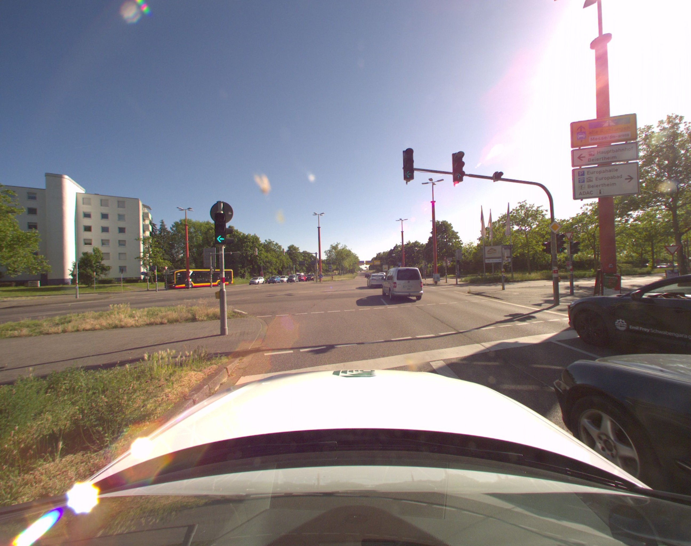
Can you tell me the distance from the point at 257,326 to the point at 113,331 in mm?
4230

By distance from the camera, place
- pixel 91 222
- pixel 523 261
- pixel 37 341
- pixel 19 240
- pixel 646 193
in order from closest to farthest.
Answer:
pixel 37 341, pixel 646 193, pixel 19 240, pixel 91 222, pixel 523 261

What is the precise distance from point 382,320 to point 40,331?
10.5 metres

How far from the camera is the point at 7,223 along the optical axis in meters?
35.3

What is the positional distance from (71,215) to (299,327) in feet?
225

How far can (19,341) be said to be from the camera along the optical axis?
6.99 metres

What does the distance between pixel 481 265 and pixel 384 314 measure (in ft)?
214

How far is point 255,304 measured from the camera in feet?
45.0

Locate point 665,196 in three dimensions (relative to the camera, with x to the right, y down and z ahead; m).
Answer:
(27.22, -6.37, 22.37)

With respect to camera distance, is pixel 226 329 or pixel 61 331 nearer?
pixel 226 329

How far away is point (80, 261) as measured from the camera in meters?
43.1

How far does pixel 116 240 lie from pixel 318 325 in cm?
6828

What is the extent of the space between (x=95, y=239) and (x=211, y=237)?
85.1 feet

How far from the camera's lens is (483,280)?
30.9 m

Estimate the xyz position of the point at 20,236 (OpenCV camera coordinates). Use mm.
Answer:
(-45215, -4784, 35435)

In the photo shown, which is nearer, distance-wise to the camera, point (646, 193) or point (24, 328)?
point (24, 328)

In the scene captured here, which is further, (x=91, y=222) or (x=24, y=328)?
(x=91, y=222)

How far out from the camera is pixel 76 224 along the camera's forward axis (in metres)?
51.8

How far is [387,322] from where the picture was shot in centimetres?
802

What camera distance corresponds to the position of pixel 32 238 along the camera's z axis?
116 ft

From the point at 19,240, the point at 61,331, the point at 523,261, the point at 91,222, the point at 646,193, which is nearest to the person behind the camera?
the point at 61,331

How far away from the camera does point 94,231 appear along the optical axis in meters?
53.3

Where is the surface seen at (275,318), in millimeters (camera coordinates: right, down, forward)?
(-2717, 1676, 9401)
